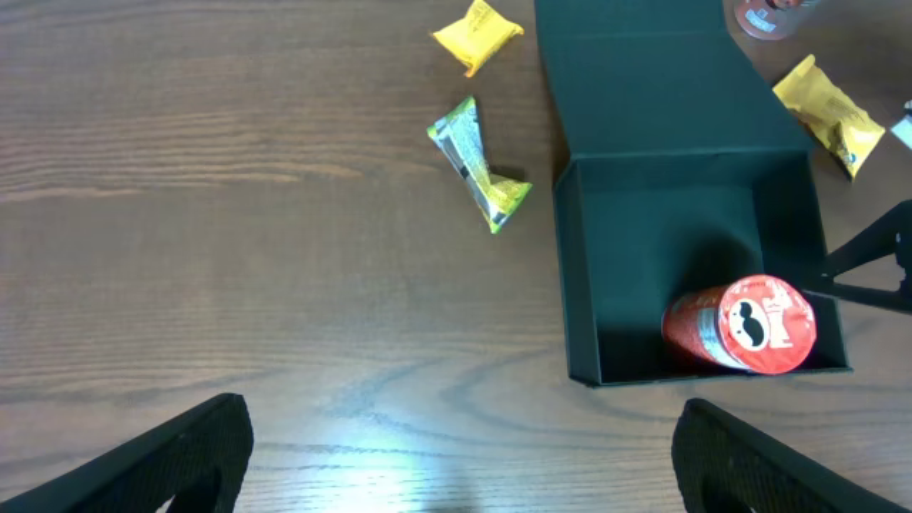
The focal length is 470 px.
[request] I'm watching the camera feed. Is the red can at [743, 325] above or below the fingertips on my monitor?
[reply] above
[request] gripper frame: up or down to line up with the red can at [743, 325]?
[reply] down
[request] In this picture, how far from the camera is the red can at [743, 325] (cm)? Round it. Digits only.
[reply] 32
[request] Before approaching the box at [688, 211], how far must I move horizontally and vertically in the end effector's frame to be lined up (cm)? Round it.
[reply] right by 22, then down by 9
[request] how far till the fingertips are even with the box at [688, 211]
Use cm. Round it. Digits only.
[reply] 35
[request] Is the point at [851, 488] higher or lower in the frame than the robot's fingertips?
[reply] lower
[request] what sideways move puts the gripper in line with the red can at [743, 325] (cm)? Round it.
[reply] right by 20
